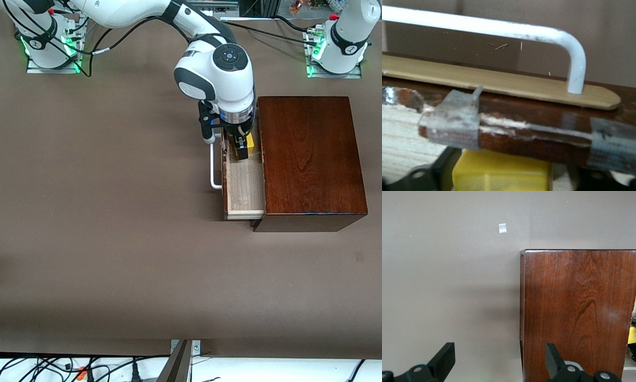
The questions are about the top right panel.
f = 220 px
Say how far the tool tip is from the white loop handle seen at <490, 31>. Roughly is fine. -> 10 cm
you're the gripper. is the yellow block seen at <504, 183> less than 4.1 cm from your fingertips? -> no
